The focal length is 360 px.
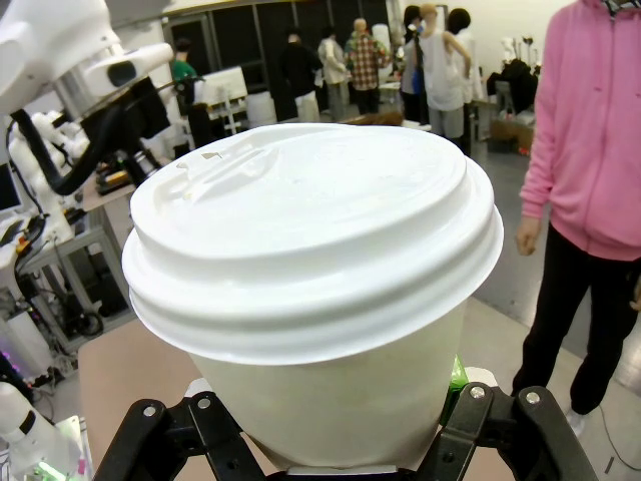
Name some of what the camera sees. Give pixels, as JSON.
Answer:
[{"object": "cup", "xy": [309, 251]}]

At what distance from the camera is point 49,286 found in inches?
72.11

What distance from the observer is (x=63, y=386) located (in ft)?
5.83

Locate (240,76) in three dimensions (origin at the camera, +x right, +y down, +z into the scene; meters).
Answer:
(-1.112, -2.380, 4.591)

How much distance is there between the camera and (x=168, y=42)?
192.13 inches

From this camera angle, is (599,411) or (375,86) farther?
(375,86)

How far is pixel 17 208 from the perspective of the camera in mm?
2128

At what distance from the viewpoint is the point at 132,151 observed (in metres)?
0.34

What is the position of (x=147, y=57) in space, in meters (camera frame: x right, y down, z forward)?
(-0.157, -0.173, 0.273)

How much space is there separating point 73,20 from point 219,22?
6233mm

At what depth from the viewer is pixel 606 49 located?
0.52m

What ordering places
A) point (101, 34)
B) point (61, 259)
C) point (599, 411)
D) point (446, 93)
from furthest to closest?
point (446, 93)
point (61, 259)
point (599, 411)
point (101, 34)

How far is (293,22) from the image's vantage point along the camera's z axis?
222.40 inches

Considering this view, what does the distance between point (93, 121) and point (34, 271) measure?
1.91m

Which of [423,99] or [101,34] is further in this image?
[423,99]

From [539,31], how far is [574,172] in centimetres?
456.4

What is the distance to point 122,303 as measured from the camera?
2.12m

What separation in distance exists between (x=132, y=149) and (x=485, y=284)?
2073mm
